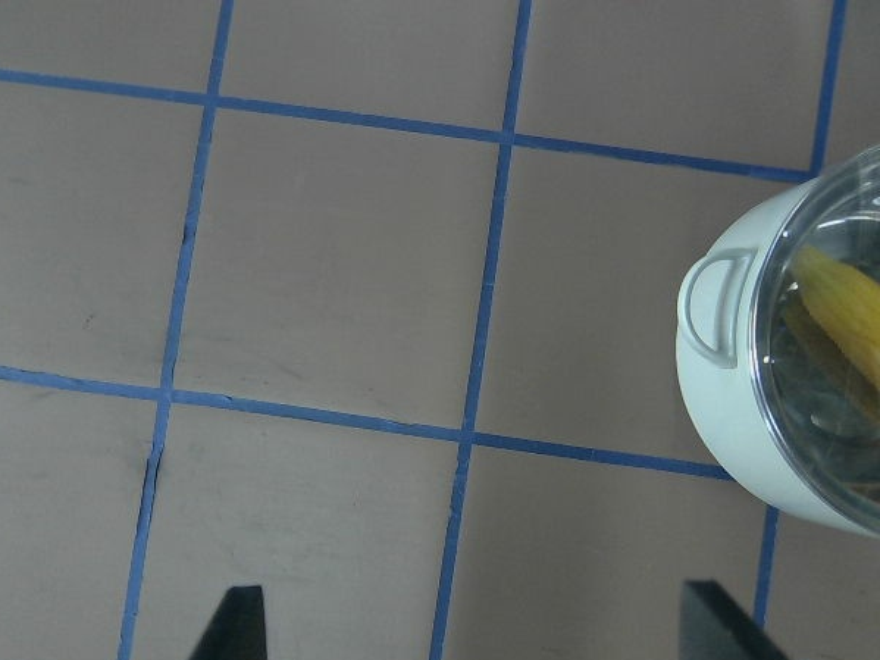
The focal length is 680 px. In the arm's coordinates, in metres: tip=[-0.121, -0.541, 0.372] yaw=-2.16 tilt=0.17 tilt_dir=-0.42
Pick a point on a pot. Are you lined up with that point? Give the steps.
Pot: pixel (741, 413)
Where the gripper would land: (444, 456)
Offset right in the image ≈ 0.181 m
Offset up in the image ≈ 0.035 m
Image right, in the arm's axes = (cos(yaw), sin(yaw)) = (cos(-2.16), sin(-2.16)) = (-0.556, -0.831)
Image up, in the arm's axes = (-sin(yaw), cos(yaw)) = (0.831, -0.556)
Move = offset right × image right + offset up × image up = 0.181 × (-0.556, -0.831) + 0.035 × (0.831, -0.556) = (-0.072, -0.170) m
New position = tip + move = (-0.121, -0.541) + (-0.072, -0.170) = (-0.193, -0.711) m
Distance to move = √((-0.072)² + (-0.170)²) = 0.185 m
Lined up (within 0.02 m)? 0.185 ≥ 0.02, so no
